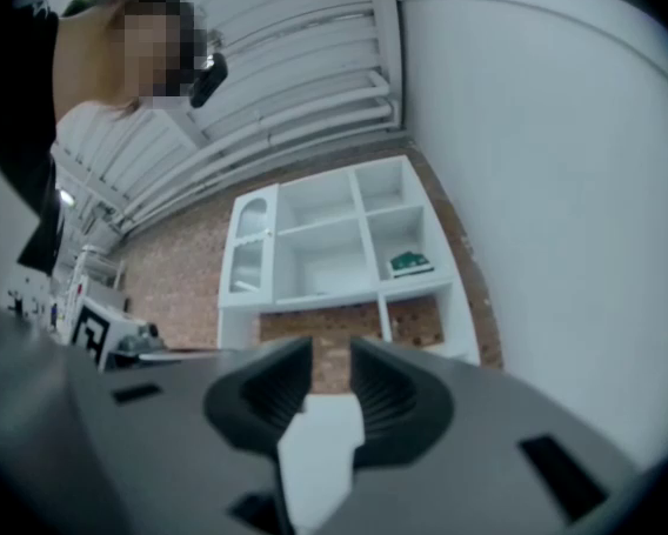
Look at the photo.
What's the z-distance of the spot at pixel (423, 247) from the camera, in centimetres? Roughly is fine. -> Roughly 80 centimetres.
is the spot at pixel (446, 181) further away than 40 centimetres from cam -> Yes.
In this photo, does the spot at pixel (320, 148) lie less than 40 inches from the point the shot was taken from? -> No.
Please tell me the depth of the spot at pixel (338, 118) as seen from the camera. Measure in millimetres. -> Roughly 1041 millimetres.
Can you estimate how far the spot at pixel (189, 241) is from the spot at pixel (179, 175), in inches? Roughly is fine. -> Roughly 33 inches.
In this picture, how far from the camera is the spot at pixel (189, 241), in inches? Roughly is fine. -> Roughly 55 inches.
